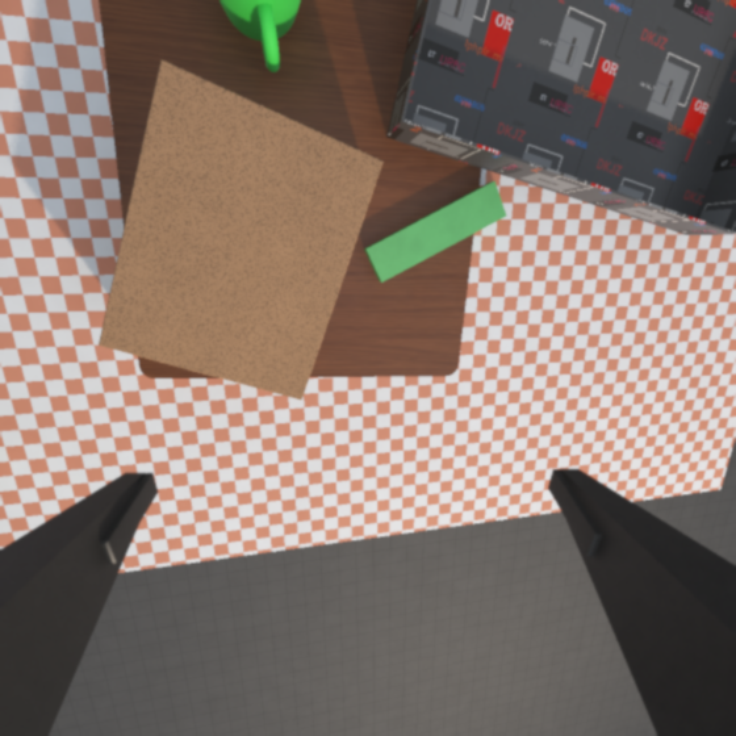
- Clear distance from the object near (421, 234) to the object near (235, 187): 2.0 cm
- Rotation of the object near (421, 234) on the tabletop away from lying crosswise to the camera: 26 deg
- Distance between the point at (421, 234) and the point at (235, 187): 17.4 cm
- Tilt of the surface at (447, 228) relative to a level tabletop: 0 deg
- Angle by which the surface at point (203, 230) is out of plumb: 90 deg
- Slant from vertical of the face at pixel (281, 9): 4 deg
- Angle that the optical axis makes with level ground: 70 deg
